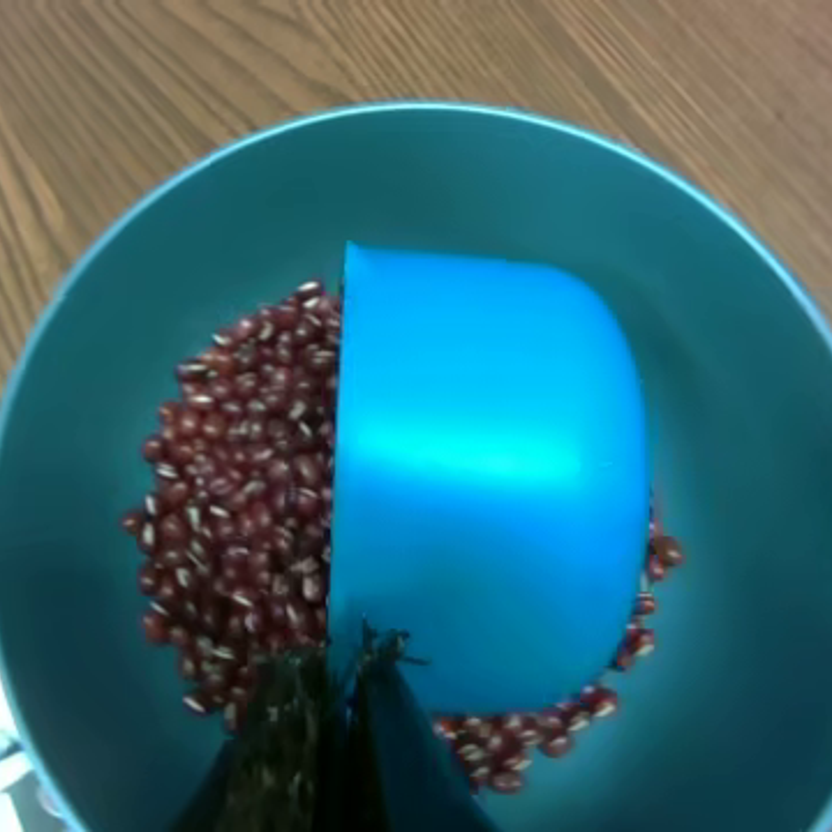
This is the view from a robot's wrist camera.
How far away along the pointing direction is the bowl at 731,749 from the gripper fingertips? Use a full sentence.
Moving straight along its axis, the tool tip reaches the level of the bowl at 731,749 after 0.035 m.
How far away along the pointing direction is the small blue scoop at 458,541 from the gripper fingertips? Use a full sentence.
Moving straight along its axis, the tool tip reaches the level of the small blue scoop at 458,541 after 0.011 m.
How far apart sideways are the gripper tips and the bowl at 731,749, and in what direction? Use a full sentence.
Seen from the wrist camera, the bowl at 731,749 is offset from the fingertips by 0.075 m to the right.
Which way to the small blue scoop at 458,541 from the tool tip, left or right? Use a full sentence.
Measured against the claw, the small blue scoop at 458,541 lies right.
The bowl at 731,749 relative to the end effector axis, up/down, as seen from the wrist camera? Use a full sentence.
According to the wrist camera, the bowl at 731,749 sits relative to the claw's center line at 0.051 m down.
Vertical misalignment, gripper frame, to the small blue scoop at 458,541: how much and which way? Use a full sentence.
From the hand camera's perspective, the small blue scoop at 458,541 is offset from the gripper centerline by 0.015 m up.
